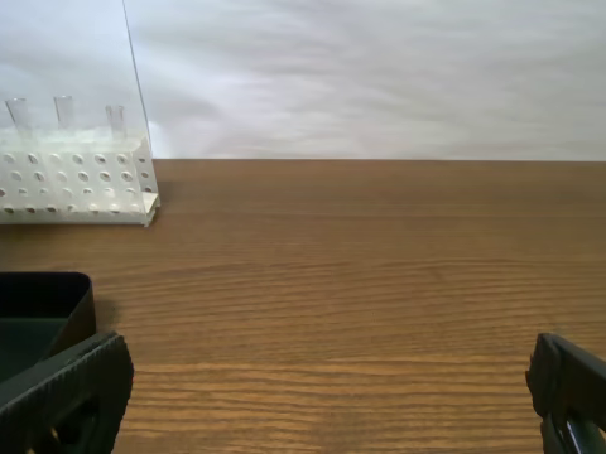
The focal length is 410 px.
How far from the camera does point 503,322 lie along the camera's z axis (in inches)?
13.37

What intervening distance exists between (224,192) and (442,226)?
0.28 meters

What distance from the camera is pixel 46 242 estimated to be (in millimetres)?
444

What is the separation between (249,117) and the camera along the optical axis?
23.66 inches

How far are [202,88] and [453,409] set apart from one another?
501mm

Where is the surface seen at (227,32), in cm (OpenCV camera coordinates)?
(-9.6, -25.2, 54.1)

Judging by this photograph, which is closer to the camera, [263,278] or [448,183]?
[263,278]

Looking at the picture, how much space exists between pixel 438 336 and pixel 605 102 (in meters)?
0.52

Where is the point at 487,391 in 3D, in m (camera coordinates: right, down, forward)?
(0.132, 0.117, 0.282)

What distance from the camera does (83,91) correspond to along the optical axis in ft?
1.90

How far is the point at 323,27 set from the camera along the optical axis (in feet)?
1.77

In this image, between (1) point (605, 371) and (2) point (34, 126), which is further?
(2) point (34, 126)

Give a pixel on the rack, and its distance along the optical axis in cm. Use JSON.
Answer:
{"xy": [53, 183], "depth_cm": 45.0}

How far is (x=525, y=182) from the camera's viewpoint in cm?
57.4

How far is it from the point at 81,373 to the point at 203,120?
1.834ft

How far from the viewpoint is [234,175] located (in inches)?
22.90

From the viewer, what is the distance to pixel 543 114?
0.60 m

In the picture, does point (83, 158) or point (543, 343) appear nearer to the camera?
point (543, 343)
